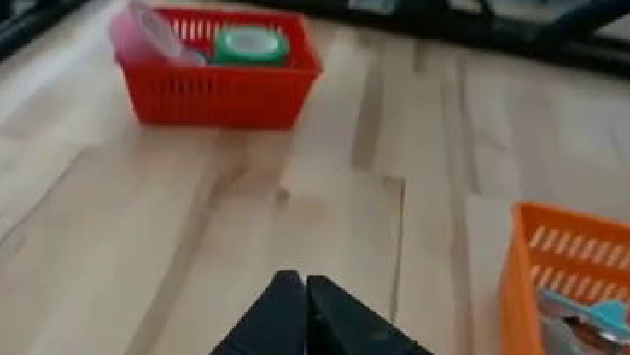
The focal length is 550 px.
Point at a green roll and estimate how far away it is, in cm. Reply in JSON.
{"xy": [250, 46], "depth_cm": 45.6}
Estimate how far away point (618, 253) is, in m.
0.301
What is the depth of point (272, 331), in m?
0.079
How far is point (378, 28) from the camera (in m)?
0.642
